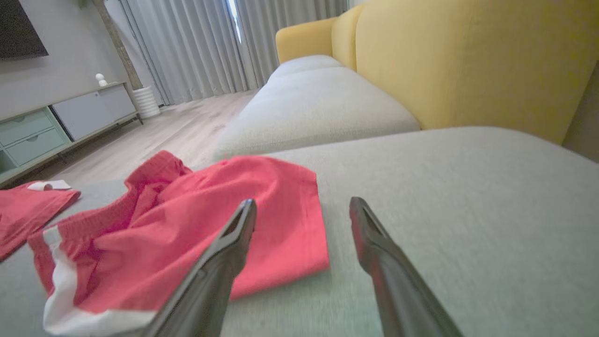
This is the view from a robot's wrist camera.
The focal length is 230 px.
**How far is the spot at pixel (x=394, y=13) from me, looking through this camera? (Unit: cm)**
70.8 cm

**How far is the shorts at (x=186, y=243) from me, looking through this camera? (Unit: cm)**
19.1 cm

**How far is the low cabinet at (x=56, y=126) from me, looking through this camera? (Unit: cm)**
176.9 cm

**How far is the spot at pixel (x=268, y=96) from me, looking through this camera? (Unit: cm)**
91.7 cm

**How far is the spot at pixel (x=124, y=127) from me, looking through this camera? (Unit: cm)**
276.6 cm

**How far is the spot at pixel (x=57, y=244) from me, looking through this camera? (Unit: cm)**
19.2 cm

